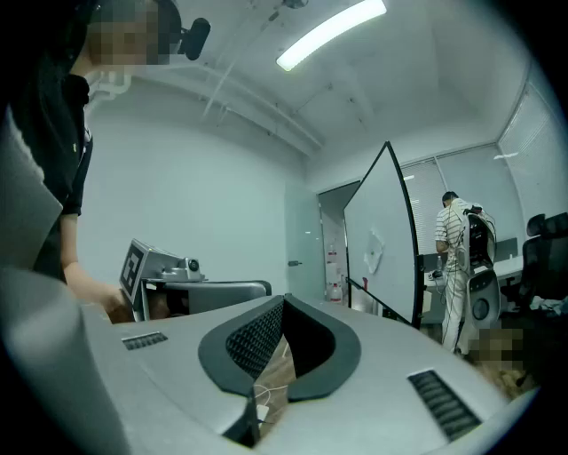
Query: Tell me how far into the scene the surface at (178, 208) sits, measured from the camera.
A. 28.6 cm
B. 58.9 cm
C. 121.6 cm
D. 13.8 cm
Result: C
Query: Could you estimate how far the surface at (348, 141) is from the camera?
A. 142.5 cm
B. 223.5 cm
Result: B
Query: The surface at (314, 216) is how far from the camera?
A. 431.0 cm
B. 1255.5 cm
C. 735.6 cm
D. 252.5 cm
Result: D
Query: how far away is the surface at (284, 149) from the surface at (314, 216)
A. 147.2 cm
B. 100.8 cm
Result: A
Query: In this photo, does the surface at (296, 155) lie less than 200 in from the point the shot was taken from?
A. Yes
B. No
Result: A
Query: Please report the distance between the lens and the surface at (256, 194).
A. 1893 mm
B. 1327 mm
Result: A
